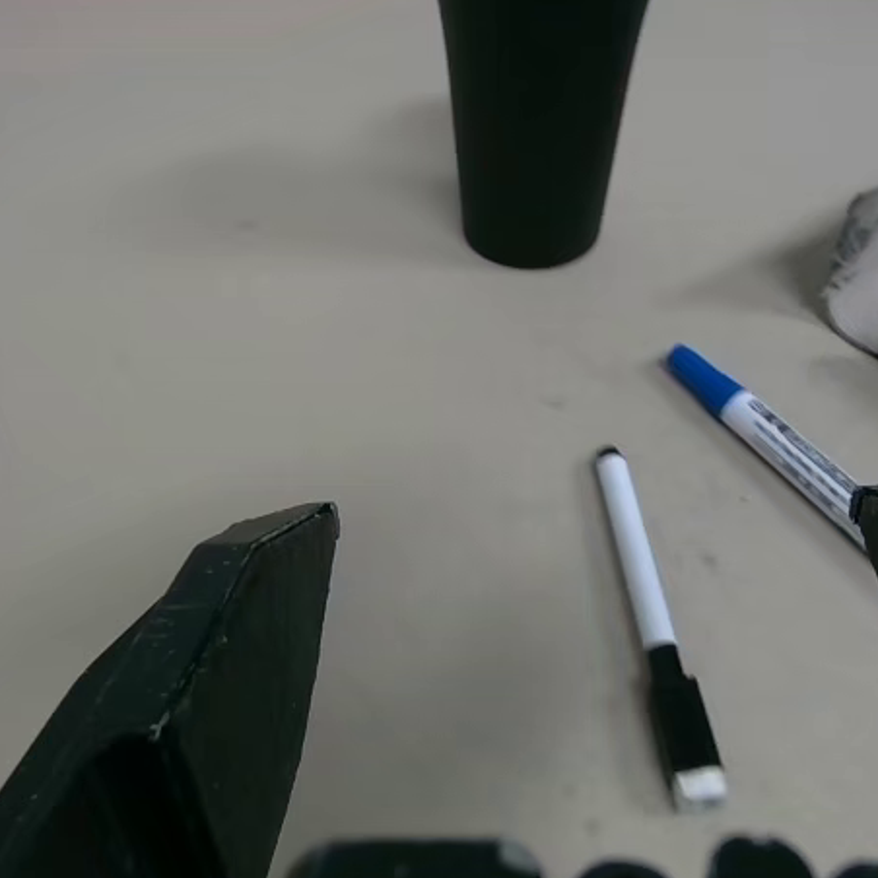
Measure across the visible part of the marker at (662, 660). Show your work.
True span ≈ 9.3 cm
Opposite edges: (602, 450), (704, 807)
Apparent span = sqrt((704 - 602)^2 + (807 - 450)^2) = 371 px
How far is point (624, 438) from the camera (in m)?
0.225
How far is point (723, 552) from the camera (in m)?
0.201
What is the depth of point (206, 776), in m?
0.063
